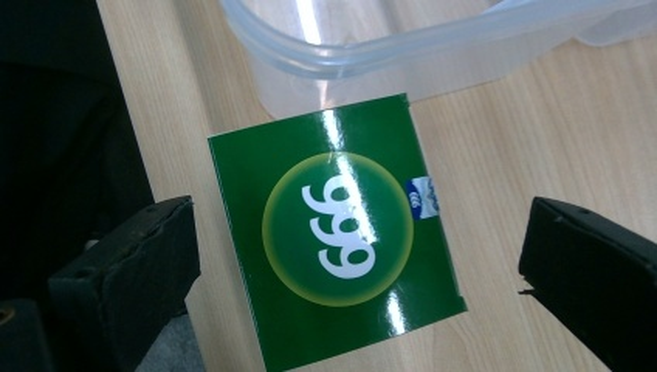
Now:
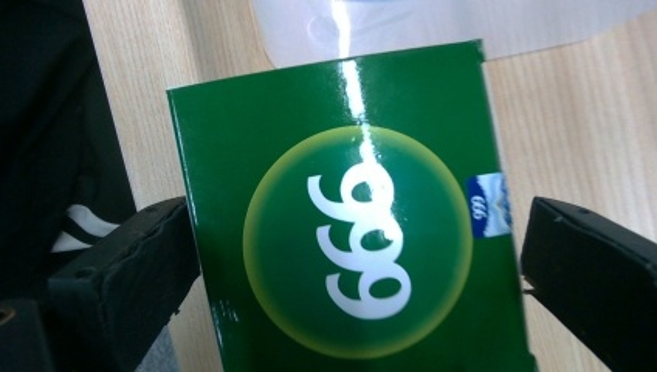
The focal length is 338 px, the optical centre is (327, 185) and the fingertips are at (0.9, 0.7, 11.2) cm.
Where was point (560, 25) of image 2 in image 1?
[481, 69]
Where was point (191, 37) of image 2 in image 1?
[202, 94]
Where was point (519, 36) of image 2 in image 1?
[452, 79]
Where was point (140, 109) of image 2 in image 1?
[164, 152]
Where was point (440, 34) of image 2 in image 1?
[393, 84]
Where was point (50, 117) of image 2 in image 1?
[76, 163]
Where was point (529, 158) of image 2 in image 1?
[470, 169]
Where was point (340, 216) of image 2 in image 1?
[324, 211]
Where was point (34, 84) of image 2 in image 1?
[67, 138]
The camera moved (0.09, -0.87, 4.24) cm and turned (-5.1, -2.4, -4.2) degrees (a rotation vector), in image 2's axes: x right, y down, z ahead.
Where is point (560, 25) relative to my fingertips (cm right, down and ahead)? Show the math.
Match in image 1: (481, 69)
Lens distortion: small
Without the rotation = (481, 69) rotated by (5.1, 2.4, 4.2) degrees = (514, 44)
Disparity in x = 514 − 560 = -46 px
Pixels from centre = 514 − 327 = 187 px
Depth = (focal length × move right − pixels from centre × move ahead) ÷ disparity = (338 × 0.09 − 187 × 4.24) ÷ (-46) = (30.42 − 792.88) ÷ (-46) = -762.46 ÷ (-46) = 16.6 cm
Right of the camera ≈ 11.5 cm
Down from the camera ≈ -8.0 cm
Offset = (right, down, depth) − fingertips = (11.5, -8.0, 16.6) − (0.9, 0.7, 11.2) = (10.6, -8.7, 5.4) cm
Between the fingers? no
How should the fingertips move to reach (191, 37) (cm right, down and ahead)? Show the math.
Match in image 1: (202, 94)
Lens distortion: small
Without the rotation = (202, 94) rotated by (5.1, 2.4, 4.2) degrees = (223, 54)
Disparity in x = 223 − 191 = 32 px
Pixels from centre = 223 − 327 = -104 px
Depth = (focal length × move right − pixels from centre × move ahead) ÷ disparity = (338 × 0.09 − (-104) × 4.24) ÷ 32 = (30.42 − (-440.96)) ÷ 32 = 471.38 ÷ 32 = 14.7 cm
Right of the camera = (x − centre x) × depth ÷ focal length = (191 − 327) × 14.7 ÷ 338 = -5.9 cm
Down from the camera = (y − centre y) × depth ÷ focal length = (37 − 185) × 14.7 ÷ 338 = -6.4 cm
Offset = (right, down, depth) − fingertips = (-5.9, -6.4, 14.7) − (0.9, 0.7, 11.2) = (-6.8, -7.1, 3.5) cm
Between the fingers? no
